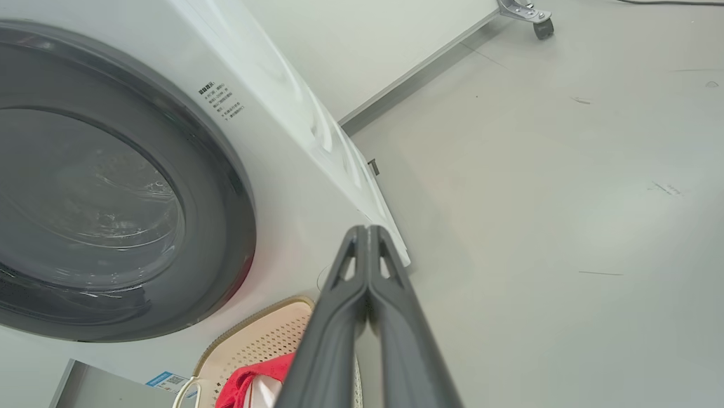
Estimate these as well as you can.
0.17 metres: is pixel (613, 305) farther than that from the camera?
yes
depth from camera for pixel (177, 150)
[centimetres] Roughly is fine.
41 centimetres
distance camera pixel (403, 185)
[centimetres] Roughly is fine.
86 centimetres
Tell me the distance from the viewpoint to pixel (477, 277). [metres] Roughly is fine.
0.58 metres
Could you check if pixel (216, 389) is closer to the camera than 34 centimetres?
no
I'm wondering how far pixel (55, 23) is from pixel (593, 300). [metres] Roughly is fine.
0.71 metres
